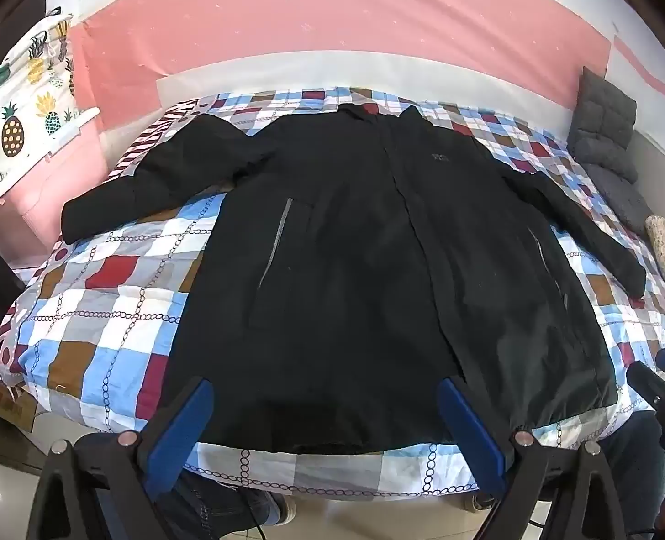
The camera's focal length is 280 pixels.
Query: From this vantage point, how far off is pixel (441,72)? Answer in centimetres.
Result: 71.6 centimetres
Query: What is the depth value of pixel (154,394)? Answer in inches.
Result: 8.0 inches
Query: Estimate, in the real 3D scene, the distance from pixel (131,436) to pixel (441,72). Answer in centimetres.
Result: 106.1 centimetres
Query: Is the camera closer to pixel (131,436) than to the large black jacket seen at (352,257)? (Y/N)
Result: Y
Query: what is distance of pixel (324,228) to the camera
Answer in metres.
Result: 0.321 metres
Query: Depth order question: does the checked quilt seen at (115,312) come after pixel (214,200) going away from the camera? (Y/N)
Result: N
